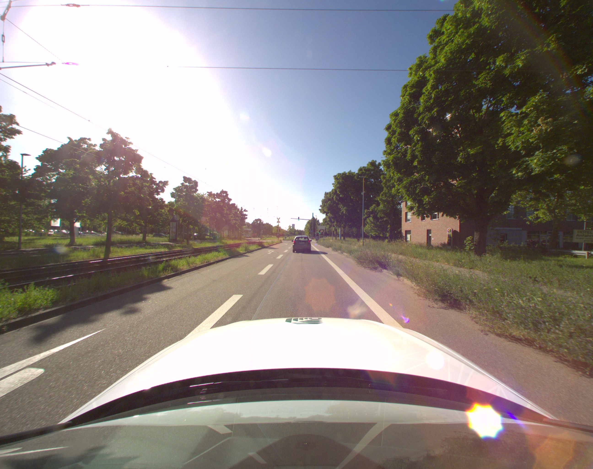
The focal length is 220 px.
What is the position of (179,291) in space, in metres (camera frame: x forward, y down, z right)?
(6.10, 1.59, -3.32)

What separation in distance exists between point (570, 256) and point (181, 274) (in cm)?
2754

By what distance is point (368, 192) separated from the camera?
30.9 meters

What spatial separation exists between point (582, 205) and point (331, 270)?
74.7 feet

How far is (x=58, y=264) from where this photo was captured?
11413 mm

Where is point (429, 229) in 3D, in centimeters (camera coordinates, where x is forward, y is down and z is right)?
(3949, -58, 2289)

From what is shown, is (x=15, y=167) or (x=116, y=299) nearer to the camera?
(x=116, y=299)

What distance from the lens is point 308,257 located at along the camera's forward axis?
15.4 metres

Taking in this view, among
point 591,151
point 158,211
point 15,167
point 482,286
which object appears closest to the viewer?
point 482,286

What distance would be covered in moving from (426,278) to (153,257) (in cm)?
1651

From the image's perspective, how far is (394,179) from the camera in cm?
1266

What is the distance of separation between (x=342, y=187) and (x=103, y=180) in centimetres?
2546

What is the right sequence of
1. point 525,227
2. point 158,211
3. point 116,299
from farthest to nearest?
point 158,211, point 525,227, point 116,299

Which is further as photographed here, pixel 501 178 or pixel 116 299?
pixel 501 178

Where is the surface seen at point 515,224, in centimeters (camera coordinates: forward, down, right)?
(3362, -122, 3248)

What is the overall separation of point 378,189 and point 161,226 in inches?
1499

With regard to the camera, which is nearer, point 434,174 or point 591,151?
point 591,151

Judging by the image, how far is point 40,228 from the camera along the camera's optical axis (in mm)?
28363

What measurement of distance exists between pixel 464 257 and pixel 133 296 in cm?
1390

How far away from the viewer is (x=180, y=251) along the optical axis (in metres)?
22.7

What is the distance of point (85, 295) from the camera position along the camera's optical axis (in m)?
5.28

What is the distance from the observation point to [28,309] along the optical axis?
428 cm

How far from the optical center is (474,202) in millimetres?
11319
